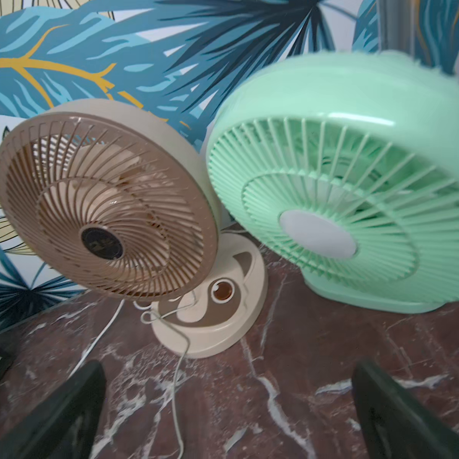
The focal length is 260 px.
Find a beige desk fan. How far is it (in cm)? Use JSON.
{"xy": [105, 206], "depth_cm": 25.0}
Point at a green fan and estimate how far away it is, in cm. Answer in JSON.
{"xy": [375, 191], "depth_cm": 13.6}
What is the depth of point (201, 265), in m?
0.30
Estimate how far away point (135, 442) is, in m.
0.35
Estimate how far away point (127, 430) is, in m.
0.36
